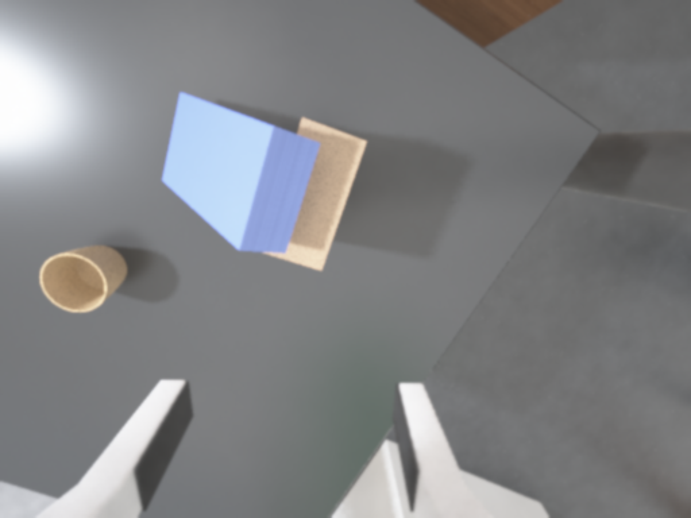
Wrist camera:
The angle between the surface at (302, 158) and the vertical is 51 degrees.
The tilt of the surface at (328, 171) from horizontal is 0 degrees.
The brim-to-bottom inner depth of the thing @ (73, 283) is 34 mm.
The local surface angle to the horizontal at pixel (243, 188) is 51 degrees.
